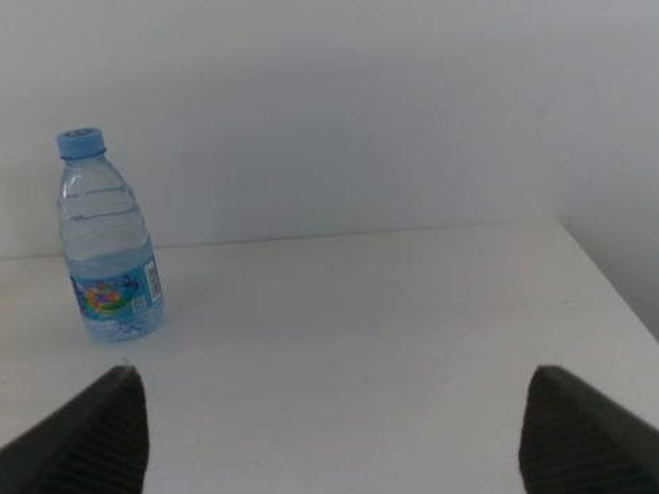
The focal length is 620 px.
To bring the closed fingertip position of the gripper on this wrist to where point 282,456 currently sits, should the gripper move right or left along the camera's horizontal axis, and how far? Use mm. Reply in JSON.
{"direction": "left", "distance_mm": 28}

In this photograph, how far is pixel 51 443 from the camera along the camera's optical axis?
8.4 cm

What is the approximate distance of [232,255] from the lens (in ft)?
2.092

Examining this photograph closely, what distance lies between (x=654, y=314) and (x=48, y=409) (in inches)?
24.63

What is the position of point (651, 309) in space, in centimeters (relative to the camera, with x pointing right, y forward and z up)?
(35.3, 70.8, -6.9)

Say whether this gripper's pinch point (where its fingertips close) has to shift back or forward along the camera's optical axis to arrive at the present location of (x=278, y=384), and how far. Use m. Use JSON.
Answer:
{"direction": "forward", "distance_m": 0.312}

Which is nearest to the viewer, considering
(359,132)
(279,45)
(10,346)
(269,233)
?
(10,346)

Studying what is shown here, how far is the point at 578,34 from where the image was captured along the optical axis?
1.894ft

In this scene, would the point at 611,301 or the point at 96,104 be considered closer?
the point at 611,301

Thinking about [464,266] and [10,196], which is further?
[10,196]

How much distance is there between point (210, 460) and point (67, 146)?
0.248m

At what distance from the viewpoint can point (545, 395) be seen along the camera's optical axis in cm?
11.0

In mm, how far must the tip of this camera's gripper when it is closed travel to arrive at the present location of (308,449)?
268

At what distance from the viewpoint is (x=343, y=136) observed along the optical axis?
0.614m

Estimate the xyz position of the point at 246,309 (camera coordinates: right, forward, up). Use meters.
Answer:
(-0.072, 0.532, -0.054)

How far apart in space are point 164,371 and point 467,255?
0.305 meters

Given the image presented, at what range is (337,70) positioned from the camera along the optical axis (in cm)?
58.6

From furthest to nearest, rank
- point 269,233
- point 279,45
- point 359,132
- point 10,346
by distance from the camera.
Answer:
point 269,233
point 359,132
point 279,45
point 10,346

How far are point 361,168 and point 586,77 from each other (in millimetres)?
223

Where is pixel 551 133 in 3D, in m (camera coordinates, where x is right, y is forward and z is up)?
(0.214, 0.618, 0.110)

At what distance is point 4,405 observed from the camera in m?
0.429

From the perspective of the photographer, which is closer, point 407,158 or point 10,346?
point 10,346

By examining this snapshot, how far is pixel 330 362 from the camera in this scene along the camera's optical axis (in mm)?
452

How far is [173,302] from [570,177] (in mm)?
408

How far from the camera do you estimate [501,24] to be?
571 mm

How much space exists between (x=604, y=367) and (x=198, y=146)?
408 millimetres

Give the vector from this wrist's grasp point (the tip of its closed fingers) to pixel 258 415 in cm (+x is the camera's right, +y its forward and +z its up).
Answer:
(-4.6, 28.4, -7.7)
